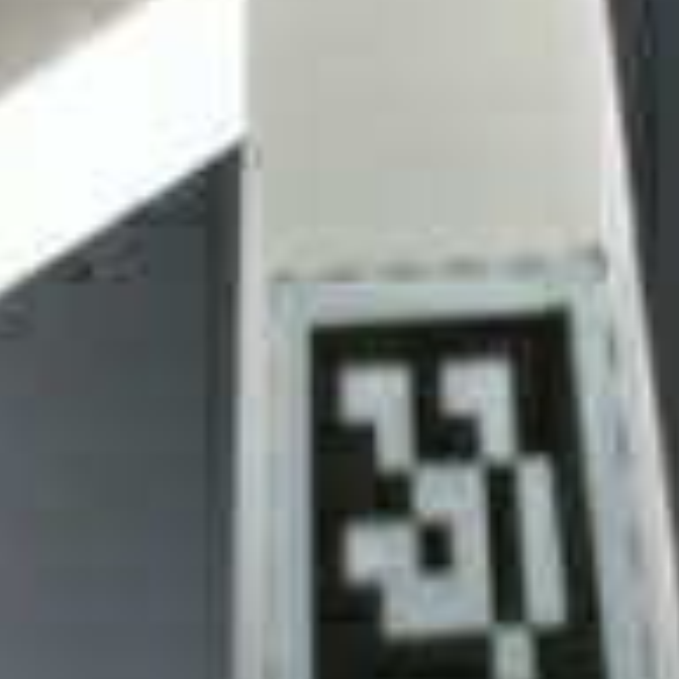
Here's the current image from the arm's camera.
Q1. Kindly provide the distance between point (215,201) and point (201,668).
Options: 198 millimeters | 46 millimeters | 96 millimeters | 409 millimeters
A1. 96 millimeters

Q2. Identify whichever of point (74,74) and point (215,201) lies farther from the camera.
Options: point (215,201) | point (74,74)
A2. point (215,201)

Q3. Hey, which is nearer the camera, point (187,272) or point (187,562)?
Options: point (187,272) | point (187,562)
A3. point (187,272)

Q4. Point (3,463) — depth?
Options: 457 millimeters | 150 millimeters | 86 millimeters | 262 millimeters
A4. 262 millimeters

